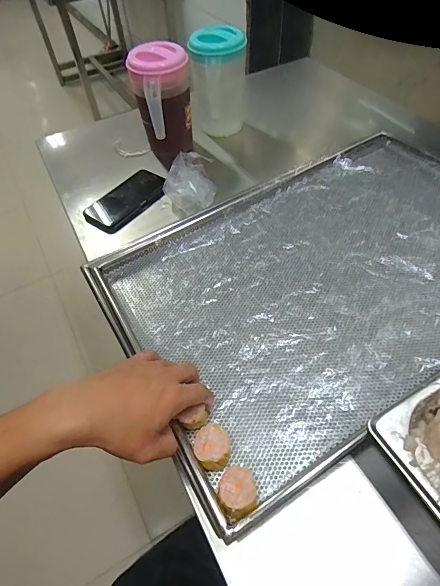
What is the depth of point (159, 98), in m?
0.66
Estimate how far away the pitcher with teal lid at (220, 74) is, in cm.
74.4
